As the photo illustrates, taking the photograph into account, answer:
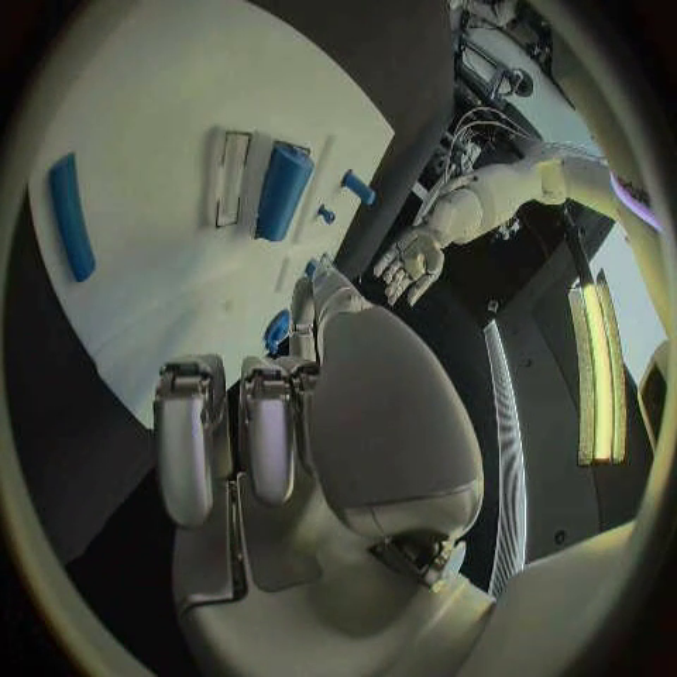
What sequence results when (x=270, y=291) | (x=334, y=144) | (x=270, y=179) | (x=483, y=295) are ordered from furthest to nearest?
1. (x=483, y=295)
2. (x=270, y=291)
3. (x=334, y=144)
4. (x=270, y=179)

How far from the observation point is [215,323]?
188mm

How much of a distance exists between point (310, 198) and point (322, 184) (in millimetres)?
20

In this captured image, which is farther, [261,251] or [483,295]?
[483,295]

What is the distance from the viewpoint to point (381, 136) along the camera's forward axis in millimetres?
227

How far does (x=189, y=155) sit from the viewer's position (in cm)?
7.3

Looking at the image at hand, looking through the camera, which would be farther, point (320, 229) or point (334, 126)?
point (320, 229)

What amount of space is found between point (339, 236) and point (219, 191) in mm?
270

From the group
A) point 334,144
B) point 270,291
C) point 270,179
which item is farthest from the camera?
point 270,291

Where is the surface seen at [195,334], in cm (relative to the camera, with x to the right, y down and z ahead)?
(-14.4, -0.2, 16.8)

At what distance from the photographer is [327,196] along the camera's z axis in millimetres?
232

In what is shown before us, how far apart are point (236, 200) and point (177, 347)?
0.416 ft

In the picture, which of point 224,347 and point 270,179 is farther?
point 224,347

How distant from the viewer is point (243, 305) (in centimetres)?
21.7

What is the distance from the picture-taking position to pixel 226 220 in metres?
0.12

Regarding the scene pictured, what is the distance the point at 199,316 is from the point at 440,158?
1748mm

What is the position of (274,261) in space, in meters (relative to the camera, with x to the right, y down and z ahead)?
(-0.074, -0.075, 0.224)

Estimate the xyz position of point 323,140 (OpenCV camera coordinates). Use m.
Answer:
(-0.010, -0.160, 0.155)

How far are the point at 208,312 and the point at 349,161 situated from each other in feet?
0.75

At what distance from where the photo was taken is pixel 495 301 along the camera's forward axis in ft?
7.20

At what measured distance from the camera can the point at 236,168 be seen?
10.1cm

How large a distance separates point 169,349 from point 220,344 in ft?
0.25

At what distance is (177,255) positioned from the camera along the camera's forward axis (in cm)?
10.6
